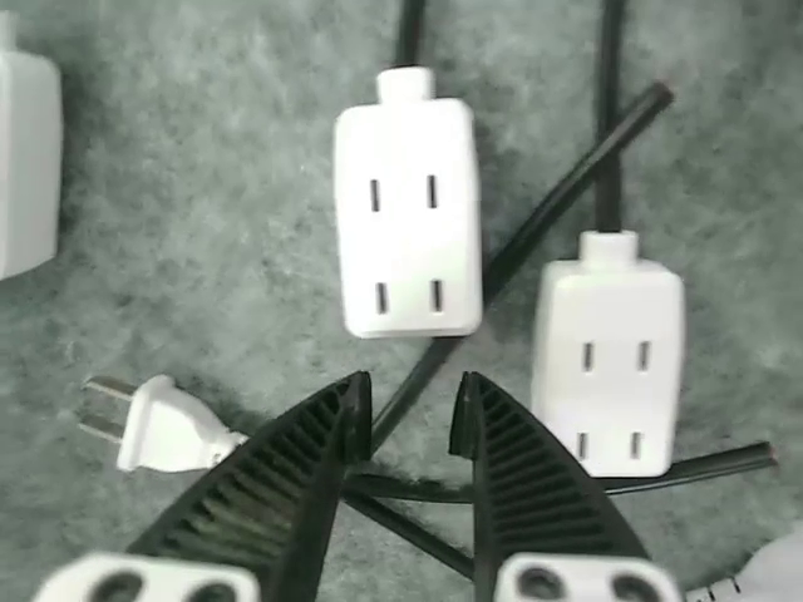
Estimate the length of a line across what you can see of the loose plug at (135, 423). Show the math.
Real size ≈ 4.5 cm
Edges: (80, 423), (223, 423)
Size in pixels = 223 − 80 = 143 px
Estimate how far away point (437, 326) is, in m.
0.138
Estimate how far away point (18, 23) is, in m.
0.144
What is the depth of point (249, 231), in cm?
15.0
